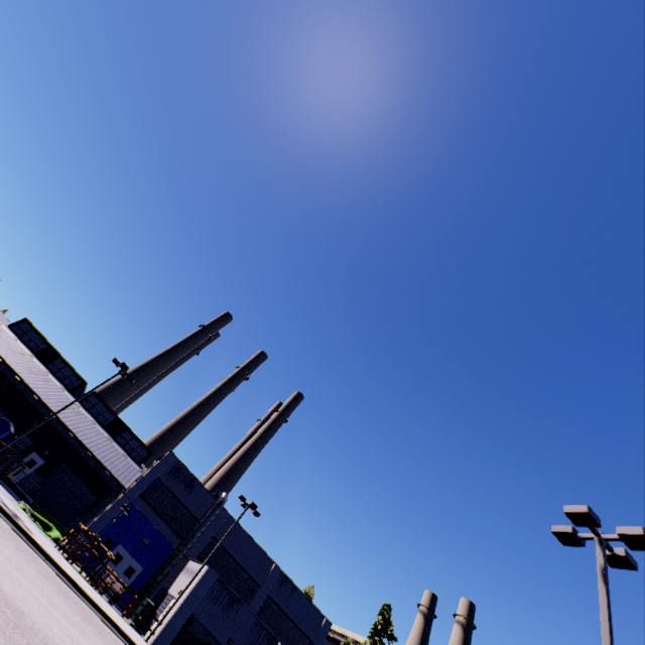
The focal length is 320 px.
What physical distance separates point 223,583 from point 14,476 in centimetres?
2163

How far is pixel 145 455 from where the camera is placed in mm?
40375

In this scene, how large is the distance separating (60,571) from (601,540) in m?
24.1

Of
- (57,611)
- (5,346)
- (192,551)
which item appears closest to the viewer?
(57,611)

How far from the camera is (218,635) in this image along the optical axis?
22688 mm

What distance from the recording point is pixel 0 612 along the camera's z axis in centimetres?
768

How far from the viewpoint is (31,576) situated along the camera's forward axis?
1234 centimetres

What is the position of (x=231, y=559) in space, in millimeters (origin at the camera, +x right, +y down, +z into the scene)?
(-8979, 23366, 31750)

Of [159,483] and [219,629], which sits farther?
[159,483]

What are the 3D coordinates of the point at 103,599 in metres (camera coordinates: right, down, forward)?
(-13.81, 17.42, 20.31)

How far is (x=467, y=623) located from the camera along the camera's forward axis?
165 feet

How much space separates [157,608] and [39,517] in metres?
11.4

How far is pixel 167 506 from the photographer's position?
101 feet

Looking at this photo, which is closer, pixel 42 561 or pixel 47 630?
pixel 47 630

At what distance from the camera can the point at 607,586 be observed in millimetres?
8789

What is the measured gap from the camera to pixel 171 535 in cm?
3003

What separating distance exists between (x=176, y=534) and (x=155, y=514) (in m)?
2.76

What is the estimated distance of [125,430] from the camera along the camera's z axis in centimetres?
4019

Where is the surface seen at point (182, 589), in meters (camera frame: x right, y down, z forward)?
(-10.62, 20.28, 24.53)

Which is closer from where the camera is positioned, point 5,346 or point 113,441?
point 5,346

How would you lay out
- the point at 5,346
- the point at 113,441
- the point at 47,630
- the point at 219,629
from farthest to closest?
the point at 113,441, the point at 5,346, the point at 219,629, the point at 47,630

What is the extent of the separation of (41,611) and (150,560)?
22.7 metres

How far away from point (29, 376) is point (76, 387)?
8305 millimetres
